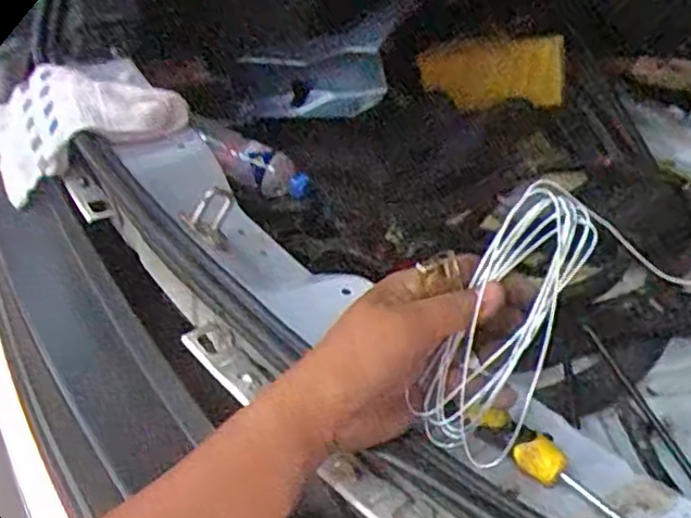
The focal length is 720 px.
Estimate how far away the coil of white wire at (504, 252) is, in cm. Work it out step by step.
Edges: (565, 189), (444, 447)
Physical size ≈ 16.8 cm
Size in pixels = √((565 − 444)² + (447 − 189)²) = 285 px
Depth = focal length × physical size / size in pixels = 720 × 16.8 / 285 = 42.4 cm
